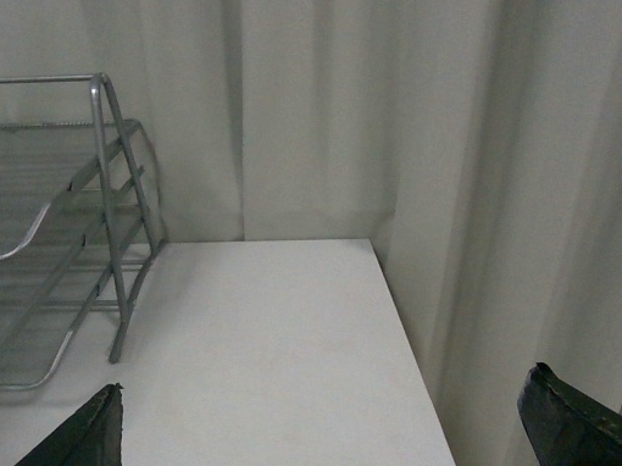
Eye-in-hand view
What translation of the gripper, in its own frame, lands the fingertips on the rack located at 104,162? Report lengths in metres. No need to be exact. Move 0.17 metres left, 0.07 metres down and 0.41 metres forward.
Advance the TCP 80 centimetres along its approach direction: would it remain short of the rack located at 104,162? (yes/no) no
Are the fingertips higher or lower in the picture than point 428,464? In the picture, the fingertips appear higher than point 428,464.
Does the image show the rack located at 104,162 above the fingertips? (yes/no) Yes.
